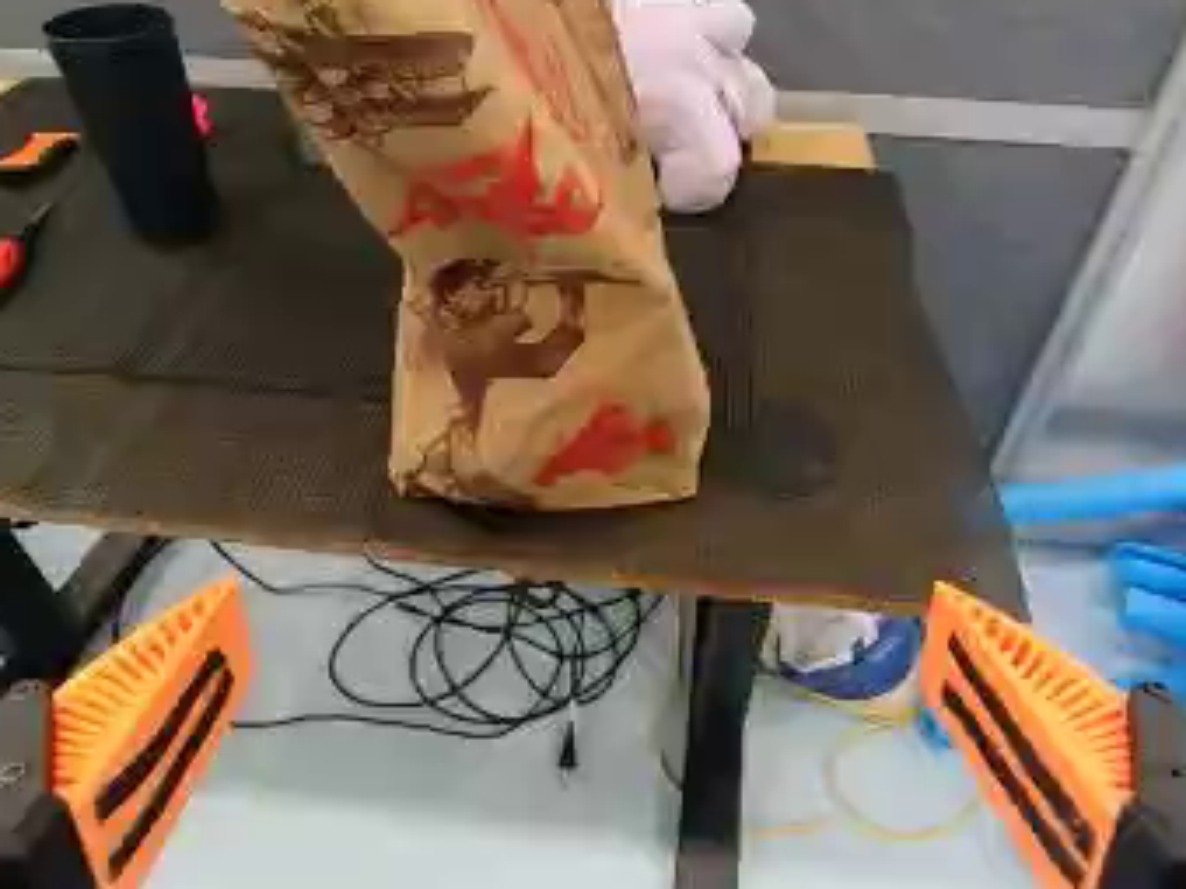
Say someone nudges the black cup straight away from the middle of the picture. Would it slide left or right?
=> left
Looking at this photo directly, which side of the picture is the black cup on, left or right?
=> left
